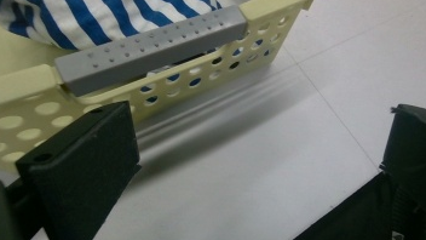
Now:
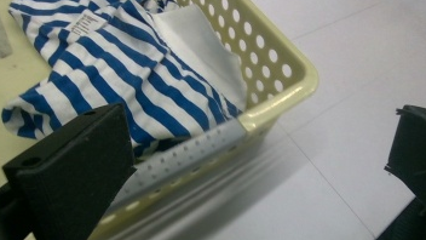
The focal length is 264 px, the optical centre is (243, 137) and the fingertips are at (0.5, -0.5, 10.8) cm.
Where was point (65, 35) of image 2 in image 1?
out of view
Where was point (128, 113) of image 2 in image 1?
[125, 16]
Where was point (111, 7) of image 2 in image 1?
out of view
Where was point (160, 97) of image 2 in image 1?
[160, 2]
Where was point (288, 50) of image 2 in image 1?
out of view
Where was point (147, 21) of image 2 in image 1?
out of view
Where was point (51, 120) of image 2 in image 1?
[41, 12]
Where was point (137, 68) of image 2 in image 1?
out of view
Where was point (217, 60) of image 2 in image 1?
out of view
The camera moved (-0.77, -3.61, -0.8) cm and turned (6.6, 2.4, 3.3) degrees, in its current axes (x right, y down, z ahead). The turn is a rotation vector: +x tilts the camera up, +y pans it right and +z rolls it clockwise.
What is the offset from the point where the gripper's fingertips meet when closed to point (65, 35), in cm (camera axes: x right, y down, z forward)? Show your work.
Same point in image 1: out of view, so can't triangulate
Estimated depth ≈ 22.0 cm
Right of the camera ≈ -15.0 cm
Down from the camera ≈ -8.6 cm
From the fingertips = (right, down, depth) - fingertips = (-15.0, -8.6, 22.0) - (0.5, -0.5, 10.8) = (-15.5, -8.1, 11.2) cm
Between the fingers? no
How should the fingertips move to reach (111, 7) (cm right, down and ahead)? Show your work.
Same point in image 1: out of view, so can't triangulate
Estimated depth ≈ 23.6 cm
Right of the camera = (x - centre x) * depth / focal length = (111 - 243) * 23.6 / 264 = -11.8 cm
Down from the camera = (y - centre y) * depth / focal length = (7 - 137) * 23.6 / 264 = -11.6 cm
From the fingertips = (right, down, depth) - fingertips = (-11.8, -11.6, 23.6) - (0.5, -0.5, 10.8) = (-12.3, -11.1, 12.8) cm
Between the fingers? no
